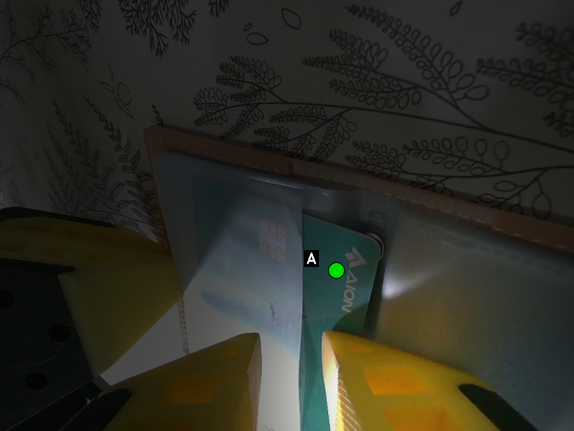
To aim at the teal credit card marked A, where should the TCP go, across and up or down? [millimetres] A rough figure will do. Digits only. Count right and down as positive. +10, -25
